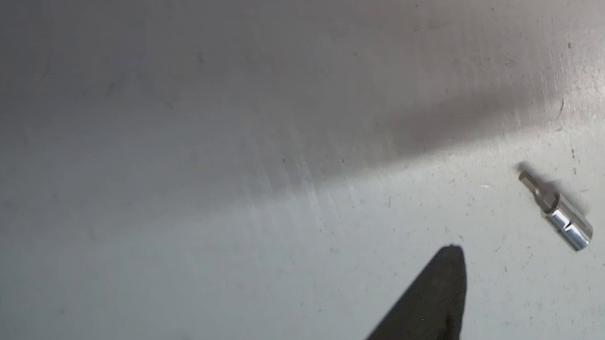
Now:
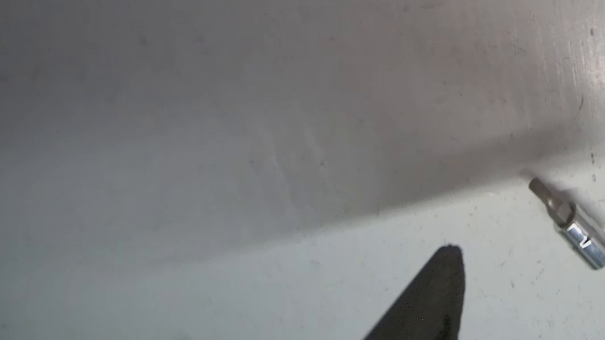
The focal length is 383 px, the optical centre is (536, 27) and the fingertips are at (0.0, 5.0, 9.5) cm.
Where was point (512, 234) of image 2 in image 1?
[505, 222]
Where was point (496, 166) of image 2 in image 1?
[490, 162]
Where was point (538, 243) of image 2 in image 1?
[528, 230]
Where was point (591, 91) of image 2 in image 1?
[570, 95]
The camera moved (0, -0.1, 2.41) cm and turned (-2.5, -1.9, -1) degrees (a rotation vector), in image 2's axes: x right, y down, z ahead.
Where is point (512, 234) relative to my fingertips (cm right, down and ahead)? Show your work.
In image 1: (505, 222)
Lens distortion: small
Without the rotation = (505, 222) rotated by (2.5, 1.9, 1) degrees = (515, 201)
Shift in y = 201 - 234 = -33 px
Pixels from centre = 201 - 27 = 174 px
Depth = (focal length * move down - pixels from centre * move ahead) / shift = (383 * (-0.1) - 174 * 2.41) / (-33) = (-38.3 - 419.34) / (-33) = -457.64 / (-33) = 13.9 cm
Right of the camera: about -0.9 cm
Down from the camera: about 7.1 cm
Offset = (right, down, depth) - fingertips = (-0.9, 7.1, 13.9) - (0.0, 5.0, 9.5) = (-0.9, 2.1, 4.4) cm
Is that point where the fingertips would close? no
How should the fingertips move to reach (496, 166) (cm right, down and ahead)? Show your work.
In image 1: (490, 162)
Lens distortion: small
Without the rotation = (490, 162) rotated by (2.5, 1.9, 1) degrees = (501, 142)
Shift in y = 142 - 166 = -24 px
Pixels from centre = 142 - 27 = 115 px
Depth = (focal length * move down - pixels from centre * move ahead) / shift = (383 * (-0.1) - 115 * 2.41) / (-24) = (-38.3 - 277.15) / (-24) = -315.45 / (-24) = 13.1 cm
Right of the camera: about -1.4 cm
Down from the camera: about 4.5 cm
Offset = (right, down, depth) - fingertips = (-1.4, 4.5, 13.1) - (0.0, 5.0, 9.5) = (-1.4, -0.5, 3.6) cm
Is that point where the fingertips would close? no
